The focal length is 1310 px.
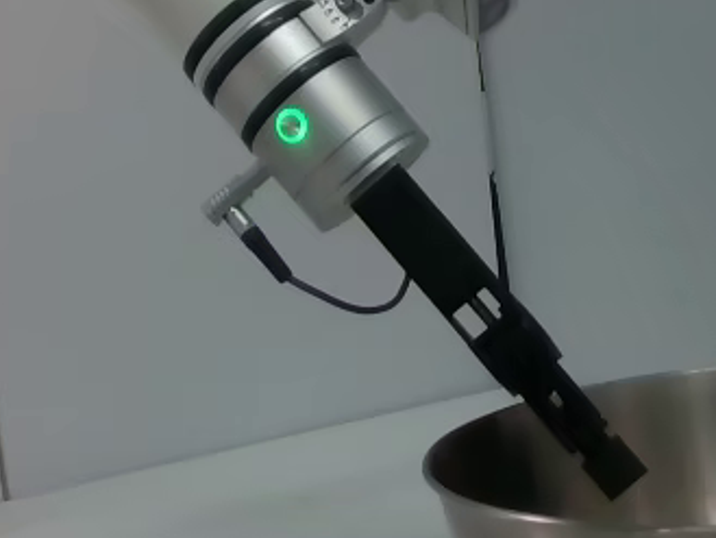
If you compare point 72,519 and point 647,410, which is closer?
point 647,410

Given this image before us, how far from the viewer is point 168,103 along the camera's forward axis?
3.069ft

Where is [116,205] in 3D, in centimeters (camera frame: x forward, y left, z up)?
(92.0, 16.5, 4.3)

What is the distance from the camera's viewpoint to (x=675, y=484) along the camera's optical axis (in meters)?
0.457

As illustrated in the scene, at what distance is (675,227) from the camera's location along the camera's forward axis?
876mm

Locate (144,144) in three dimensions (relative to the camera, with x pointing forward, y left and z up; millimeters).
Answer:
(929, 147, 86)

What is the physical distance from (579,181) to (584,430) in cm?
54.1

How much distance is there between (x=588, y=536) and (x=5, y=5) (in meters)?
0.680

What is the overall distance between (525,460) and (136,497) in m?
0.444

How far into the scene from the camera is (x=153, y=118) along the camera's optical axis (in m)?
0.931

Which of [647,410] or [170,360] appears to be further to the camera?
[170,360]

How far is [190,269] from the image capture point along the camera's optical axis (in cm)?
94.2

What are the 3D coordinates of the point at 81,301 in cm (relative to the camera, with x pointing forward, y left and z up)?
(91.1, 18.7, -2.3)

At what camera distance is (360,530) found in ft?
2.259

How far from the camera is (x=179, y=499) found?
2.687ft

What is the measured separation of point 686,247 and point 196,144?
0.348m

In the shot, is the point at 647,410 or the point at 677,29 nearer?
the point at 647,410

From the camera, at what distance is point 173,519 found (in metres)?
0.770

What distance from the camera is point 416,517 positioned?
2.291 ft

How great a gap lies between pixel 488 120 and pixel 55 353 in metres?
0.381

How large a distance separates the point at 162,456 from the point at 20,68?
27.9cm
